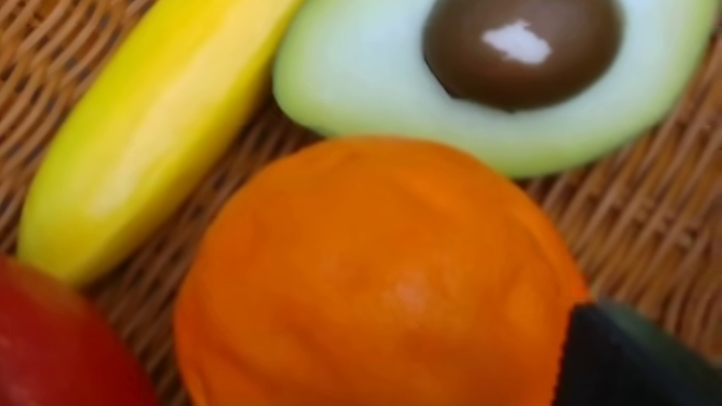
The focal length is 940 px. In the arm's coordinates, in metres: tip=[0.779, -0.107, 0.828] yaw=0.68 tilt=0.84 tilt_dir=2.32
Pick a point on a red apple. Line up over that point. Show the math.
Red apple: pixel (27, 364)
Where the gripper would land: (271, 367)
Offset right in the picture ≈ -0.039 m
Offset up in the picture ≈ 0.002 m
Picture right, in the arm's axes = (cos(yaw), sin(yaw)) = (cos(0.68), sin(0.68)) = (0.778, 0.629)
Picture up, in the arm's axes = (-sin(yaw), cos(yaw)) = (-0.629, 0.778)
Move = offset right × picture right + offset up × picture up = -0.039 × (0.778, 0.629) + 0.002 × (-0.629, 0.778) = (-0.032, -0.023) m
Target = tip + move = (0.779, -0.107) + (-0.032, -0.023) = (0.747, -0.130) m
Length of the move = √((-0.032)² + (-0.023)²) = 0.039 m
Lined up before moving (within 0.02 m)? 0.039 ≥ 0.02, so no
